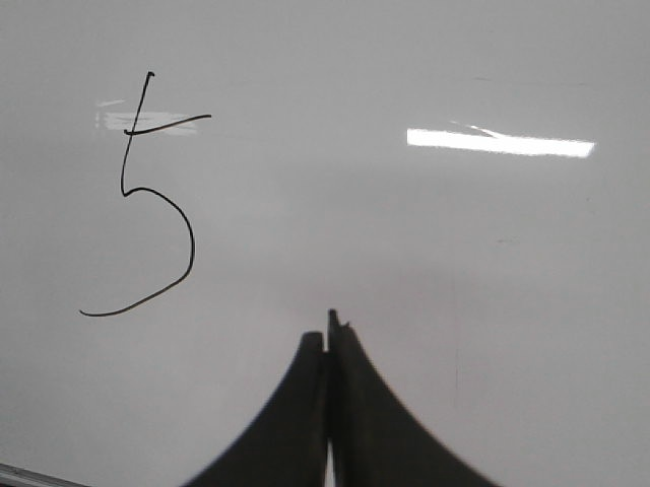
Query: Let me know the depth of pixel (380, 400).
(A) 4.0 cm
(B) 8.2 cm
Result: (B)
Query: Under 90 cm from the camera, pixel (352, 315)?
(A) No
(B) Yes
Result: (B)
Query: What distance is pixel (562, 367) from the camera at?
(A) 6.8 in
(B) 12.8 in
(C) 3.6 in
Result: (B)
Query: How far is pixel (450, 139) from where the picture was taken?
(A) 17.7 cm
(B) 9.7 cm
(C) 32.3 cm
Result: (C)
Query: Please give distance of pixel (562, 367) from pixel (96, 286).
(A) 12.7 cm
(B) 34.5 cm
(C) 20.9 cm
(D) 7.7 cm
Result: (B)
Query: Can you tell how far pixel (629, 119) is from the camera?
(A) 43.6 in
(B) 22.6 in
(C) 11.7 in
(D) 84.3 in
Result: (C)
